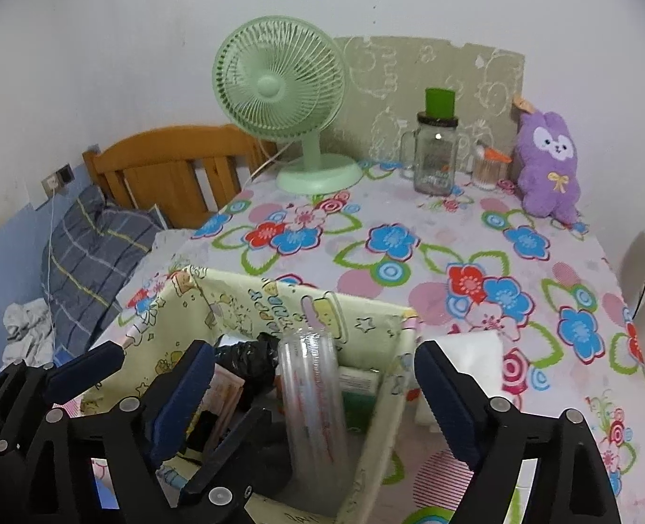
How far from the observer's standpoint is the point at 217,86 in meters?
0.396

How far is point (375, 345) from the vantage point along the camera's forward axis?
0.206 metres

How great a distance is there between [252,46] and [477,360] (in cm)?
47.0

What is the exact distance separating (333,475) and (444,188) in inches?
18.22

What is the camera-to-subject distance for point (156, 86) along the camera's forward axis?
2.111 ft

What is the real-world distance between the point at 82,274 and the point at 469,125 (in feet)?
3.753

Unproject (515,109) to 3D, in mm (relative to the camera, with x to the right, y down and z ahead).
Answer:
(391, -307, 431)

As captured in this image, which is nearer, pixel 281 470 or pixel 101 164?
pixel 281 470

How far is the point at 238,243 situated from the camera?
42.8 cm

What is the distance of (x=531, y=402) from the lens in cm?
19.4

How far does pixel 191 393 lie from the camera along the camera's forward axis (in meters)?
0.084

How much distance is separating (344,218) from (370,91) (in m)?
0.308

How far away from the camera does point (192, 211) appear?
900mm

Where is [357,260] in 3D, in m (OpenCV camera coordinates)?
(0.044, -0.002, 0.371)

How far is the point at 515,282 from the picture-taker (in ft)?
1.015

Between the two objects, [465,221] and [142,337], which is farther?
[465,221]

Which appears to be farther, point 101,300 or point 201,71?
point 101,300
